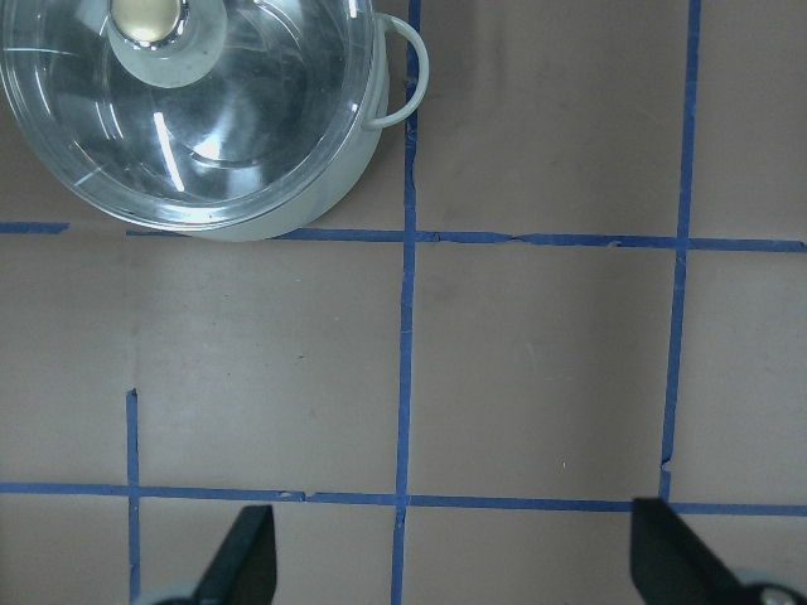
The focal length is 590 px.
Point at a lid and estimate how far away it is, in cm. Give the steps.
Location: (185, 114)
Edge pixels: (17, 115), (356, 115)
Size in pixels = 356 - 17 = 339 px
Physical size: about 21.7 cm
Depth = focal length * physical size / size in pixels = 590 * 21.7 / 339 = 37.8 cm
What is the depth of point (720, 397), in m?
0.520
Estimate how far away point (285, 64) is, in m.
0.423
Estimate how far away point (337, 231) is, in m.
0.513
